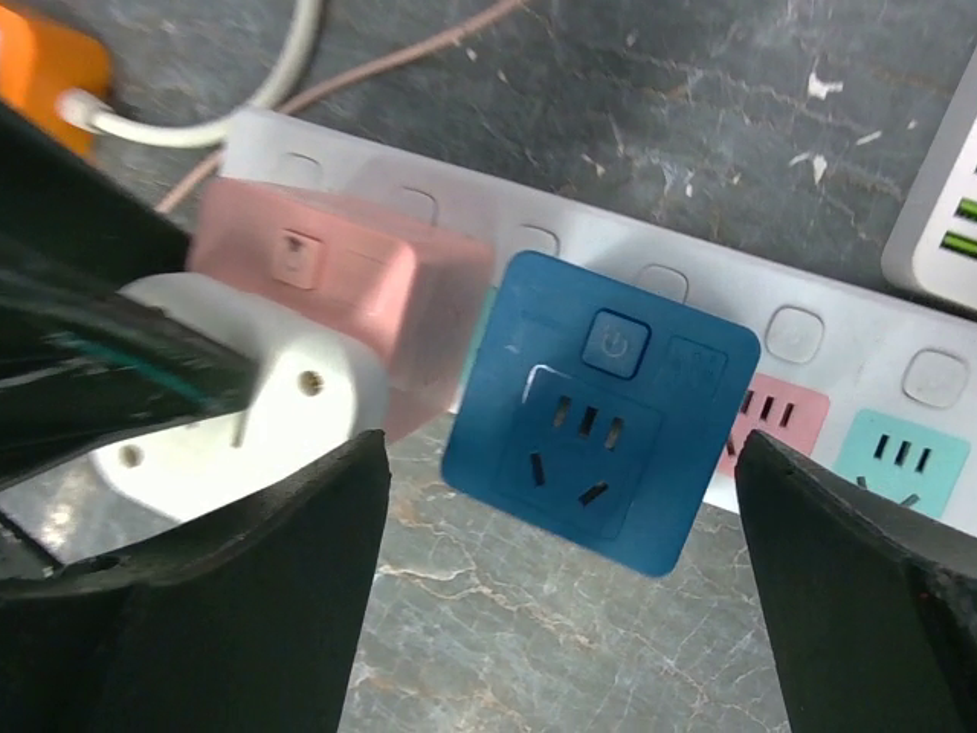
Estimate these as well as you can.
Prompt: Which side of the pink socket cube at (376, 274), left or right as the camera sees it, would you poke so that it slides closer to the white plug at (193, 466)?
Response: right

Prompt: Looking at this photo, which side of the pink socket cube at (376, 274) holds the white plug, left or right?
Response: left

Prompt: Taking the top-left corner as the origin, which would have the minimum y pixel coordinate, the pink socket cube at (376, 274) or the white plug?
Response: the pink socket cube

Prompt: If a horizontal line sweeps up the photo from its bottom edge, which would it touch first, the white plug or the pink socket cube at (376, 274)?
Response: the white plug

